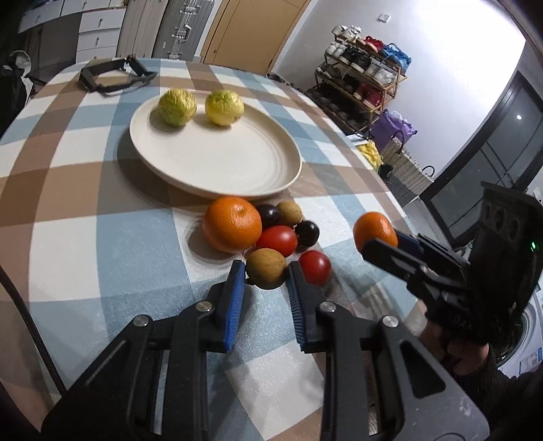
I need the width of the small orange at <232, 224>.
About 4.1 centimeters.
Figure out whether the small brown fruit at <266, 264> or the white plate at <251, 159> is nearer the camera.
The small brown fruit.
